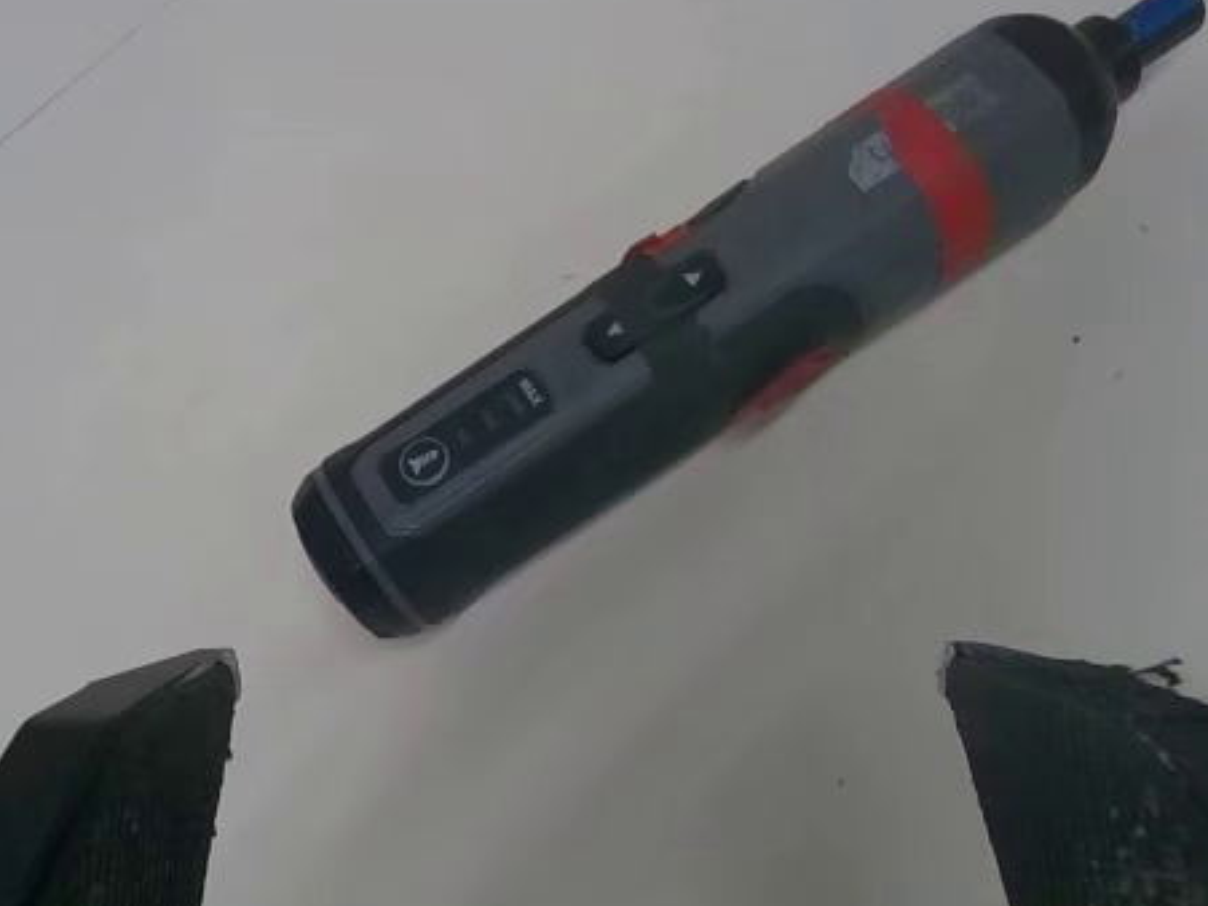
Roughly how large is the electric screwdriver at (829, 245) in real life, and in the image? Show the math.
True span ≈ 17.7 cm
Edge pixels: (323, 573), (1202, 4)
Apparent span = sqrt((1202 - 323)^2 + (573 - 4)^2) = 1047 px
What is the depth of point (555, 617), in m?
0.184
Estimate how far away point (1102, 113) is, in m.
0.160
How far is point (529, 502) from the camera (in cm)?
16.2
